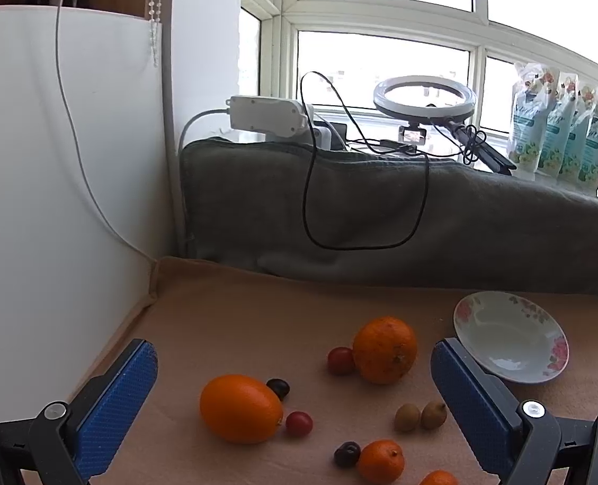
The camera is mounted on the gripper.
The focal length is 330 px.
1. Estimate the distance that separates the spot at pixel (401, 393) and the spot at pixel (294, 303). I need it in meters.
The estimated distance from the spot at pixel (294, 303) to the spot at pixel (401, 393) is 0.190 m.
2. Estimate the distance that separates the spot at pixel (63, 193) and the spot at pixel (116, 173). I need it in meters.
The estimated distance from the spot at pixel (116, 173) to the spot at pixel (63, 193) is 0.086 m.
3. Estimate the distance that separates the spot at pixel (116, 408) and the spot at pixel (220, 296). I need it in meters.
The estimated distance from the spot at pixel (220, 296) to the spot at pixel (116, 408) is 0.374 m.
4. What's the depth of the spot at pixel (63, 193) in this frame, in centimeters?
Relative to the camera, the spot at pixel (63, 193) sits at a depth of 24.9 cm.
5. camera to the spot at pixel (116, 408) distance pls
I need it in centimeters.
Measured from the camera, the spot at pixel (116, 408) is 7.3 cm away.
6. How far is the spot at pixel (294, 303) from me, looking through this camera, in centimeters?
In this image, the depth of the spot at pixel (294, 303) is roughly 43.7 cm.
